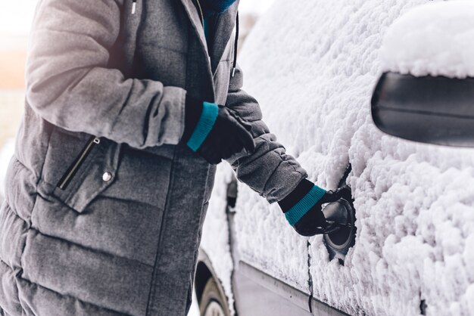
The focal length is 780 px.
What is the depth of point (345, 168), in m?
1.510
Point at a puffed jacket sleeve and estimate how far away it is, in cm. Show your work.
Location: (266, 153)
Endpoints: (232, 77), (282, 198)
Size in the image = √((282 − 232)² + (198 − 77)²) = 131 px
Real size ≈ 27.5 cm
Depth = focal length × real size / size in the image = 780 × 27.5 / 131 = 163.7 cm
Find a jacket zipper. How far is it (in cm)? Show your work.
Location: (78, 162)
Endpoints: (60, 188), (96, 137)
Size in the image = √((96 − 60)² + (188 − 137)²) = 62 px
Real size ≈ 11.2 cm
Depth = focal length × real size / size in the image = 780 × 11.2 / 62 = 140.9 cm
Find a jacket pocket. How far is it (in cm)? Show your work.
Location: (81, 167)
Endpoints: (73, 208), (87, 134)
Size in the image = √((87 − 73)² + (208 − 134)²) = 75 px
Real size ≈ 13.5 cm
Depth = focal length × real size / size in the image = 780 × 13.5 / 75 = 140.4 cm
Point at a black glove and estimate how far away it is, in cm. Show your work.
Location: (310, 208)
Endpoints: (285, 216), (350, 195)
Size in the image = √((350 − 285)² + (216 − 195)²) = 68 px
Real size ≈ 13.6 cm
Depth = focal length × real size / size in the image = 780 × 13.6 / 68 = 156.0 cm
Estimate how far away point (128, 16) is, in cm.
136.2
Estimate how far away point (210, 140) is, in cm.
138.1
